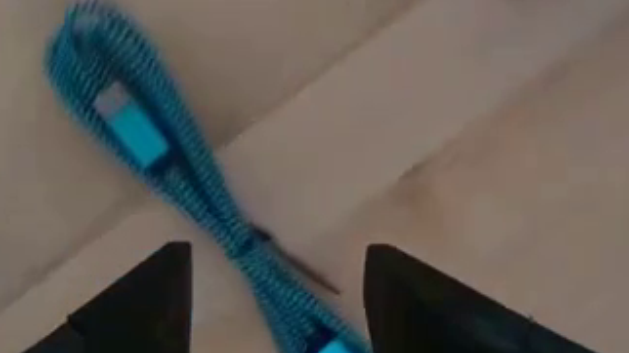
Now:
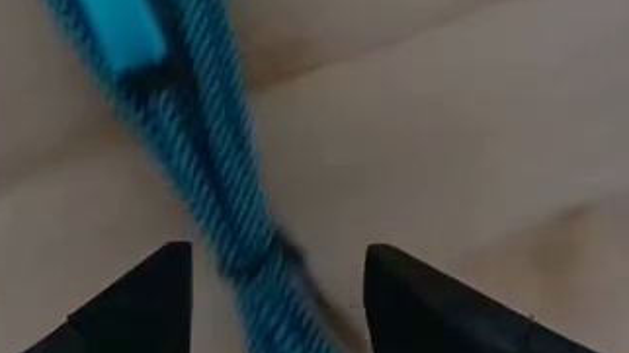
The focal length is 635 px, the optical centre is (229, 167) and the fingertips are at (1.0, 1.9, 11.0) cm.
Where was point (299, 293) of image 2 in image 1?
[275, 258]
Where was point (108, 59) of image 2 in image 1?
[138, 161]
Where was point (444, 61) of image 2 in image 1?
[320, 99]
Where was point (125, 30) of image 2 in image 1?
[144, 144]
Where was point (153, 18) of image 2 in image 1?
[156, 133]
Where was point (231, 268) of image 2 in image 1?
[233, 254]
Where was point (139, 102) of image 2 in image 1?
[160, 178]
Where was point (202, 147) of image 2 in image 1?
[201, 192]
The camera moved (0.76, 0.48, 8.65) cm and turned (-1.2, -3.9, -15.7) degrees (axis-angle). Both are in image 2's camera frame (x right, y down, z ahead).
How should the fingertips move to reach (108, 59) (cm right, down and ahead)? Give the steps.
Same point in image 1: (138, 161)
Lens distortion: small
Corrected for the turn = (138, 161) rotated by (1.2, 3.9, 15.7) degrees = (188, 130)
Shift in x = 188 − 108 = 80 px
Pixels from centre = 188 − 229 = -41 px
Depth = (focal length × move right − pixels from centre × move ahead) / shift = (635 × 0.76 − (-41) × 8.65) / 80 = (482.6 − (-354.65)) / 80 = 837.25 / 80 = 10.5 cm
Right of the camera = (x − centre x) × depth / focal length = (108 − 229) × 10.5 / 635 = -2.0 cm
Down from the camera = (y − centre y) × depth / focal length = (59 − 167) × 10.5 / 635 = -1.8 cm
From the fingertips = (right, down, depth) − fingertips = (-2.0, -1.8, 10.5) − (1.0, 1.9, 11.0) = (-3.0, -3.7, -0.5) cm
Between the fingers? no
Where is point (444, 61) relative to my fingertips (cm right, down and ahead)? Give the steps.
Same point in image 1: (320, 99)
Lens distortion: small
Corrected for the turn = (320, 99) rotated by (1.2, 3.9, 15.7) degrees = (381, 118)
Shift in x = 381 − 444 = -63 px
Pixels from centre = 381 − 229 = 152 px
Depth = (focal length × move right − pixels from centre × move ahead) / shift = (635 × 0.76 − 152 × 8.65) / (-63) = (482.6 − 1314.8) / (-63) = -832.2 / (-63) = 13.2 cm
Right of the camera = (x − centre x) × depth / focal length = (444 − 229) × 13.2 / 635 = 4.5 cm
Down from the camera = (y − centre y) × depth / focal length = (61 − 167) × 13.2 / 635 = -2.2 cm
From the fingertips = (right, down, depth) − fingertips = (4.5, -2.2, 13.2) − (1.0, 1.9, 11.0) = (3.5, -4.1, 2.2) cm
Between the fingers? no
